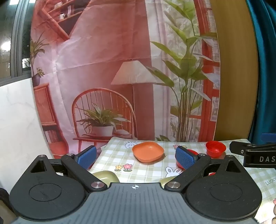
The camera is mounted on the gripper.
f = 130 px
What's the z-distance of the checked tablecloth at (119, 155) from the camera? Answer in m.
The checked tablecloth at (119, 155) sits 0.645 m from the camera.
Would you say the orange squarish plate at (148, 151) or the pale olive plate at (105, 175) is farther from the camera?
Given the orange squarish plate at (148, 151) and the pale olive plate at (105, 175), the farther one from the lens is the orange squarish plate.
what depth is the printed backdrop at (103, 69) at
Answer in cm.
The range from the camera to the printed backdrop at (103, 69) is 64.5 cm.
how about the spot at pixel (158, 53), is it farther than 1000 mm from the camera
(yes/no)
No.
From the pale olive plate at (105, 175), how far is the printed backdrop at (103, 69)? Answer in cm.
The Euclidean distance from the pale olive plate at (105, 175) to the printed backdrop at (103, 69) measures 52.6 cm.
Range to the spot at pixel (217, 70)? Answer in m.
The spot at pixel (217, 70) appears at a camera distance of 0.575 m.
